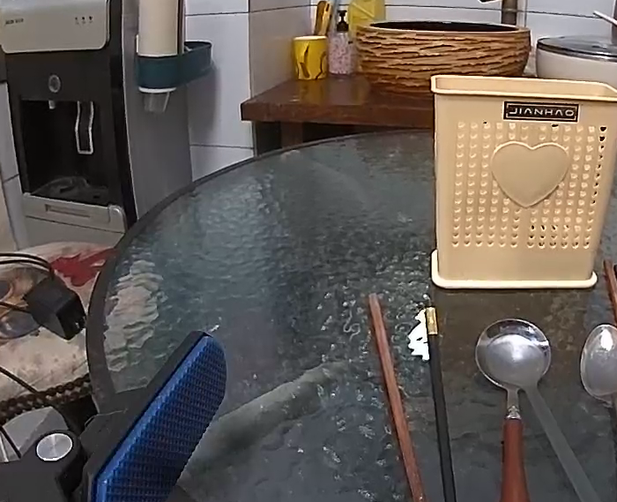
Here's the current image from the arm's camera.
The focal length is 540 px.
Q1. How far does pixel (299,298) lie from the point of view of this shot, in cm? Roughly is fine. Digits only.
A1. 42

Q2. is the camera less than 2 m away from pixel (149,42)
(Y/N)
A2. Y

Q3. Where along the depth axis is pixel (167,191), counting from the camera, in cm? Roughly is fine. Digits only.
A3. 119

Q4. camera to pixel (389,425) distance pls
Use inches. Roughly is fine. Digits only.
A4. 12

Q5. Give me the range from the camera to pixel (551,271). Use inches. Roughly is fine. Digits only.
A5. 16

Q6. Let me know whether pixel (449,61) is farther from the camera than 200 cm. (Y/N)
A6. N

